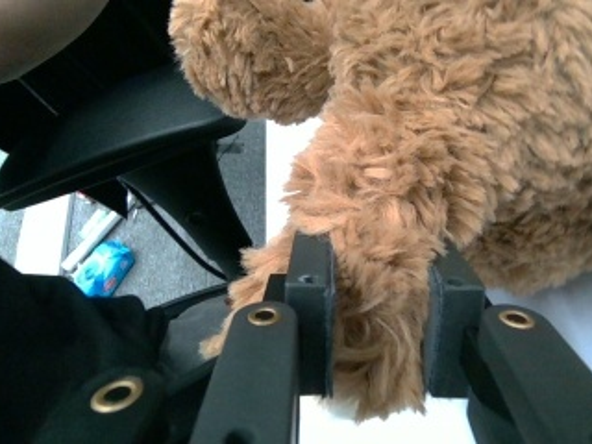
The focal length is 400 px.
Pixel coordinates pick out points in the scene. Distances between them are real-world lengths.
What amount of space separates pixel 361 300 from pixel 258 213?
1.078m

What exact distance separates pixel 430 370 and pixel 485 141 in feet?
0.181

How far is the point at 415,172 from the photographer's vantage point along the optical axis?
0.281 ft

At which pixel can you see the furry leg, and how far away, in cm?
[380,278], 8.2 cm

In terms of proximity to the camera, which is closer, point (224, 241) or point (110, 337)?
point (110, 337)

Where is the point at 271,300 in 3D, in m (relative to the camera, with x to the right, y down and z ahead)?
(-0.005, 0.016, 0.081)

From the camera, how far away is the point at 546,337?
0.060 meters

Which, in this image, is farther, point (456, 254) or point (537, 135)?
point (537, 135)

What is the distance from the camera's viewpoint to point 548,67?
0.328 ft

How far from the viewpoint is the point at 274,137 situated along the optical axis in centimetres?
30.5

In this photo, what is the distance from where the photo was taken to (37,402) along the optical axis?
0.249m

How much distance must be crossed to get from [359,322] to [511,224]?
0.282 feet

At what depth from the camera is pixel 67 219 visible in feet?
4.757

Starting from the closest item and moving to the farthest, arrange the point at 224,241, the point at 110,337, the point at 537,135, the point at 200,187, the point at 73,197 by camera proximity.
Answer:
the point at 537,135 < the point at 110,337 < the point at 200,187 < the point at 224,241 < the point at 73,197

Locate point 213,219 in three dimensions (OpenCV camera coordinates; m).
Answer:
(-0.088, -0.003, 0.445)

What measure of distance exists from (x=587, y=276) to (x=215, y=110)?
25.3 cm

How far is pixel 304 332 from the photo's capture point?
75mm

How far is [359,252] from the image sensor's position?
84mm
